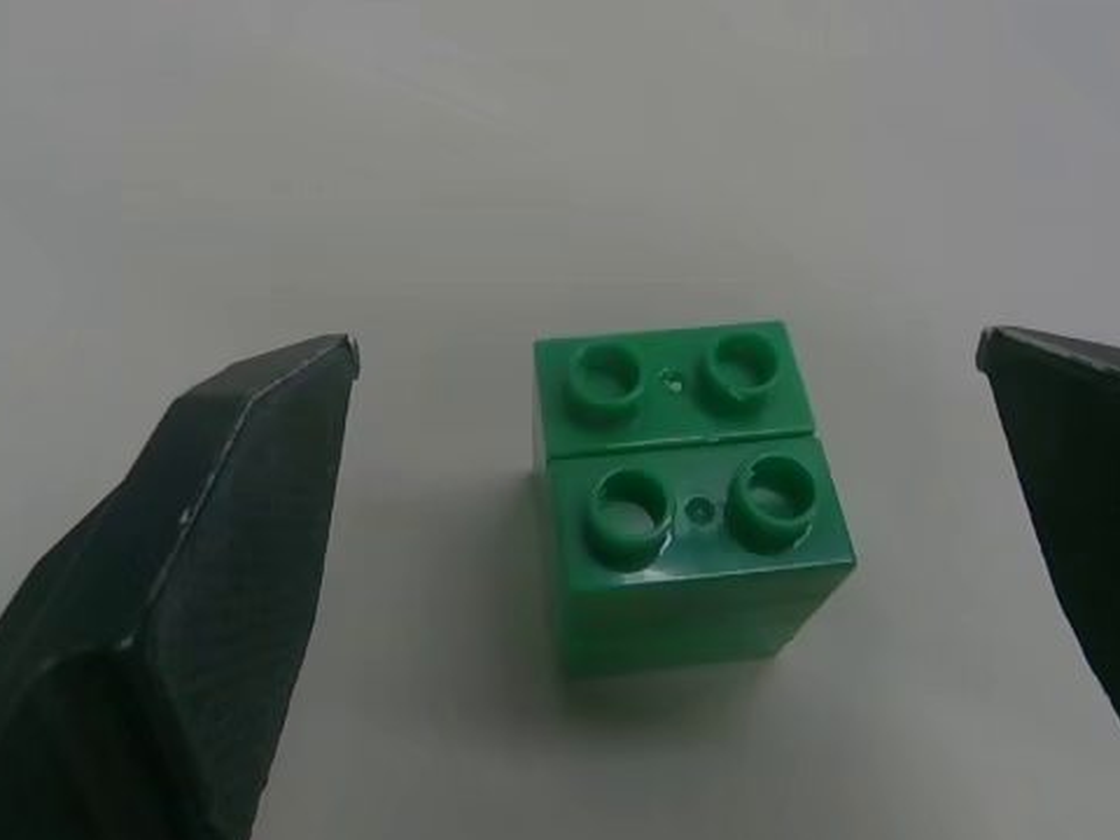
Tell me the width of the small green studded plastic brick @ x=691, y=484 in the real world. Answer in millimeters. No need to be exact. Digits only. 31
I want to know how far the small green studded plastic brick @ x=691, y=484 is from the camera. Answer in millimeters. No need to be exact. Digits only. 100
